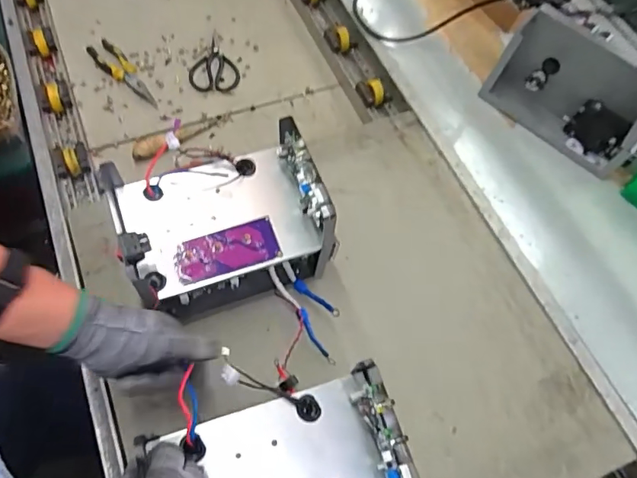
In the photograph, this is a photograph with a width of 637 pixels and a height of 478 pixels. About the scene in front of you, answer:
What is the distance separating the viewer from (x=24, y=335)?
412 millimetres

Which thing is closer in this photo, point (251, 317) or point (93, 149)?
point (251, 317)

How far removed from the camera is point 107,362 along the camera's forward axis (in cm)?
45.5

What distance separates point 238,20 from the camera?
101.9 cm

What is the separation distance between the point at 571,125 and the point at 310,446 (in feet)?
2.25

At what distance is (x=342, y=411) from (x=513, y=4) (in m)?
0.84

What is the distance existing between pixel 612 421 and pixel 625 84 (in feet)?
1.65

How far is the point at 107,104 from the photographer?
0.87 m

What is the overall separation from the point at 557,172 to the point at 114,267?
71.5 centimetres

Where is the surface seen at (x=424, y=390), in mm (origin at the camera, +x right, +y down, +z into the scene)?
(136, 198, 647)

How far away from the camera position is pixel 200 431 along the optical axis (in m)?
0.47

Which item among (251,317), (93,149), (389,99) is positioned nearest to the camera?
(251,317)

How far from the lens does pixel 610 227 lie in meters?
0.80

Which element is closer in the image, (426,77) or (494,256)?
(494,256)

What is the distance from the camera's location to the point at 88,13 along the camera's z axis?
0.98 metres

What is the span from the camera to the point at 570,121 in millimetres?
848

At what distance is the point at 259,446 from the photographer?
0.47 meters

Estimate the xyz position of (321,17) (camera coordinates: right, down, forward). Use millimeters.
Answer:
(1, -455, 1005)

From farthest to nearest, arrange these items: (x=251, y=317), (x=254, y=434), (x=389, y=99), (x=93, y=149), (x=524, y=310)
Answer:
(x=389, y=99) > (x=93, y=149) > (x=524, y=310) > (x=251, y=317) > (x=254, y=434)

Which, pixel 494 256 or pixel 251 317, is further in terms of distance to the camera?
pixel 494 256

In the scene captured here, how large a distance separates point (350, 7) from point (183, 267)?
677 mm

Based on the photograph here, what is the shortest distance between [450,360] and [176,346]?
0.38 metres

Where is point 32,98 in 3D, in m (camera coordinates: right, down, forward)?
(-0.483, -0.236, 0.776)
